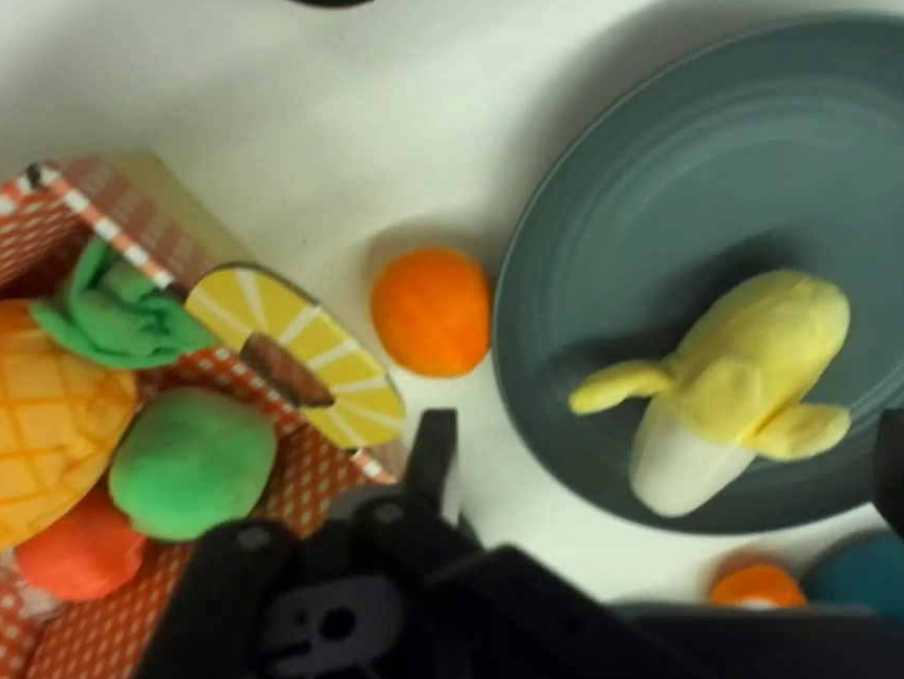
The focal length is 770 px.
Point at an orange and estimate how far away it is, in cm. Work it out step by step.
Location: (430, 290)
Endpoints: (430, 248), (430, 376)
Size in the image = 376 - 248 = 128 px
Actual size: about 5.3 cm
Depth = focal length * actual size / size in the image = 770 * 5.3 / 128 = 31.9 cm
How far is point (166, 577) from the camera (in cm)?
36.6
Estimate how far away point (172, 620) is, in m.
0.093
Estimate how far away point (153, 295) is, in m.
0.268
